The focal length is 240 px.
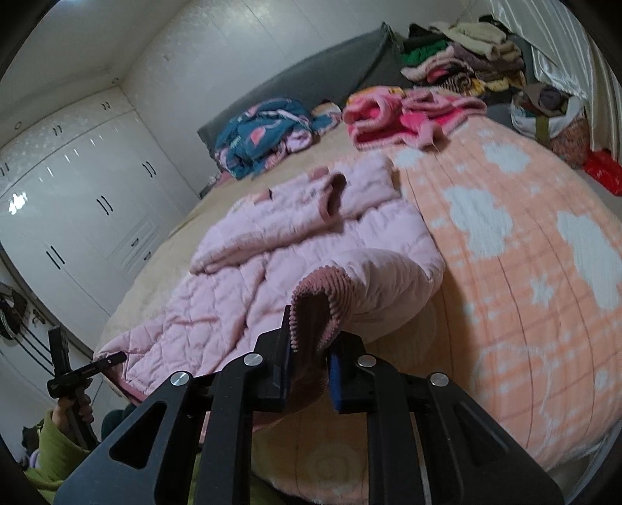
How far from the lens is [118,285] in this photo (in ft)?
5.787

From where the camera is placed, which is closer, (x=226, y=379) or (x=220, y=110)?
(x=226, y=379)

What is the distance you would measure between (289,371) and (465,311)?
21.2 centimetres

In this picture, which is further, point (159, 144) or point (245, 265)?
point (159, 144)

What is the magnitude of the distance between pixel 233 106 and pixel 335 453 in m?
2.642

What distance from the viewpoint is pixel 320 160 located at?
0.910 m

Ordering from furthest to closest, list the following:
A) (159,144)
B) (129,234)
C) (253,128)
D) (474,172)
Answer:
(159,144)
(129,234)
(253,128)
(474,172)

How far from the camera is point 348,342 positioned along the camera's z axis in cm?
8.7

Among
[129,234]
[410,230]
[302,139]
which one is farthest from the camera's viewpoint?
[129,234]

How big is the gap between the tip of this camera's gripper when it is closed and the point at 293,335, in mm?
44

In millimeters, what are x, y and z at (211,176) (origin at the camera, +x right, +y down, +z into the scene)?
(-1253, -996, 2735)

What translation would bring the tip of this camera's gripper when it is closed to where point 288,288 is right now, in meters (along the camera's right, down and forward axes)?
(-0.032, 0.011, 0.212)

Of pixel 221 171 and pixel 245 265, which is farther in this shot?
pixel 221 171

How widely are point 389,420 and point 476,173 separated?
465 mm

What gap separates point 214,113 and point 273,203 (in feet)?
7.976

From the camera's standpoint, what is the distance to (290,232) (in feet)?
1.378

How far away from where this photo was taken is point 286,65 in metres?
1.750

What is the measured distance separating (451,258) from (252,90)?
243.2cm

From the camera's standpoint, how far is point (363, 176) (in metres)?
0.443

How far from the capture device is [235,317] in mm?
353

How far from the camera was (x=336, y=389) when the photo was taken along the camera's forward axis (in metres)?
0.066

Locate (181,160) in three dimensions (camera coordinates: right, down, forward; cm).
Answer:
(-168.7, -125.2, 263.5)

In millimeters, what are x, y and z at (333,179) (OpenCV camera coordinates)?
(45, -144, 438)

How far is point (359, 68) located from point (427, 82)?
0.642 metres

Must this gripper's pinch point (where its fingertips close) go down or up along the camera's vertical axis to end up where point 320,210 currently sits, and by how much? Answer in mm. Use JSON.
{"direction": "up", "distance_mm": 109}

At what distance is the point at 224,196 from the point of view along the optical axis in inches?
57.20

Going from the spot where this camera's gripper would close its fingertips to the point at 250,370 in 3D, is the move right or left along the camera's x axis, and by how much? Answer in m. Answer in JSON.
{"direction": "left", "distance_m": 0.020}
